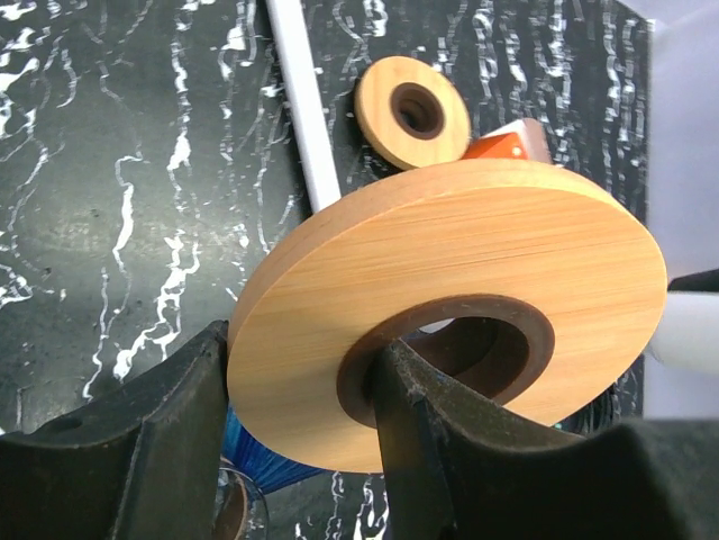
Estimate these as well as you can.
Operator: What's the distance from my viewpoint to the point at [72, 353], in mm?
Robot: 311
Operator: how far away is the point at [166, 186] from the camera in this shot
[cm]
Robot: 35.3
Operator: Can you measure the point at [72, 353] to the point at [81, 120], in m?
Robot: 0.161
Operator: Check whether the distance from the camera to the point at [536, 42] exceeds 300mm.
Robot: yes
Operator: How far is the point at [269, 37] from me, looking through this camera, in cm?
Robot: 40.8
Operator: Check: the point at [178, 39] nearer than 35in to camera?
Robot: yes
